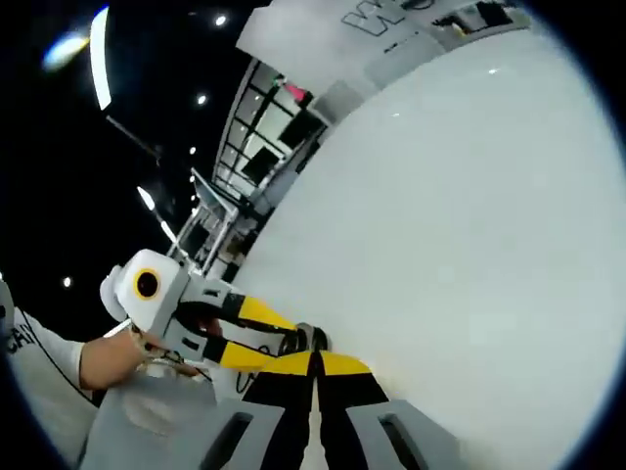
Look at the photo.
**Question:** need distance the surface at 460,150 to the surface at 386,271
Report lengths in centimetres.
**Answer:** Approx. 13.3 cm.

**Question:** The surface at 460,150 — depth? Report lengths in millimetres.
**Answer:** Approx. 138 mm.

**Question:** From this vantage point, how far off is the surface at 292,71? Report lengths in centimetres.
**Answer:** Approx. 168.0 cm.

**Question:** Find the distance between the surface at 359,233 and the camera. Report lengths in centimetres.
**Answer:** Approx. 20.2 cm.

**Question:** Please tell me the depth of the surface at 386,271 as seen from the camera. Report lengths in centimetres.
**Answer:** Approx. 14.3 cm.

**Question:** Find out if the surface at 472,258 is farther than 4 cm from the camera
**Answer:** Yep.

